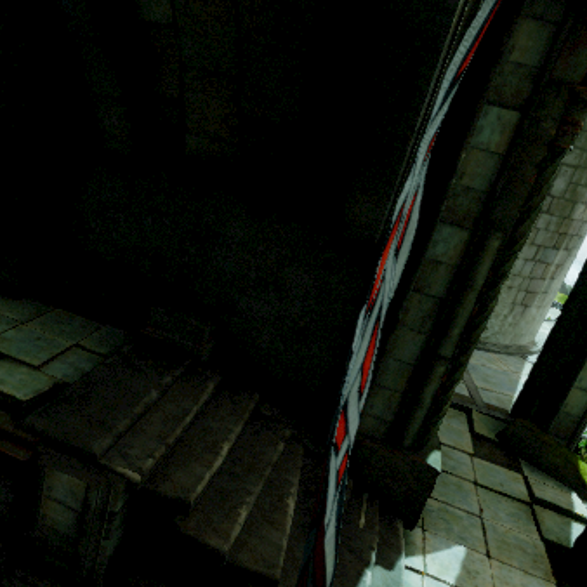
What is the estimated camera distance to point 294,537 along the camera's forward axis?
5.67m

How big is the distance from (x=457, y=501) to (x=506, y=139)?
4918mm

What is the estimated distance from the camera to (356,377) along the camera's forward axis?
8.67 ft

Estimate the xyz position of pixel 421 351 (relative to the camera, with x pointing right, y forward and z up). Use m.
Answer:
(1.39, 6.59, -0.69)

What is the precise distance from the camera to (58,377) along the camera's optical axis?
19.4ft

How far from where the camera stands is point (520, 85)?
5.77 metres

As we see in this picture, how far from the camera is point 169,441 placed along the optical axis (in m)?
5.44

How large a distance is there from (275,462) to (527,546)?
146 inches

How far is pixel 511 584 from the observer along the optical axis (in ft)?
22.2

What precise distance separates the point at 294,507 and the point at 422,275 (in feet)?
9.45

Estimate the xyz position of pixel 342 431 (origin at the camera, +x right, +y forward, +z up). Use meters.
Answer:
(0.22, 2.72, -0.68)

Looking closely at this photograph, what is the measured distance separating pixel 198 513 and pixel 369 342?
3.32 m

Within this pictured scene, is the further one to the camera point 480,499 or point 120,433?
point 480,499

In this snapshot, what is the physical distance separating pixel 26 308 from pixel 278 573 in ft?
15.9

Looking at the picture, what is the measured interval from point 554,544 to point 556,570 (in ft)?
1.65

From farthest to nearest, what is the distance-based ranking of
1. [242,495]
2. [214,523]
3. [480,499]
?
1. [480,499]
2. [242,495]
3. [214,523]

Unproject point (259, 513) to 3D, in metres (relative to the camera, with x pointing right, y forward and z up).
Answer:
(-0.38, 5.58, -2.25)

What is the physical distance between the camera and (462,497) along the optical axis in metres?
8.19

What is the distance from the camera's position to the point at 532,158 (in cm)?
596

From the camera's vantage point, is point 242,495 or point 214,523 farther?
point 242,495

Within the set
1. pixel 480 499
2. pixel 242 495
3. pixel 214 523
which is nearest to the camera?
pixel 214 523

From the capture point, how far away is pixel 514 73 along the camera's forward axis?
575 centimetres
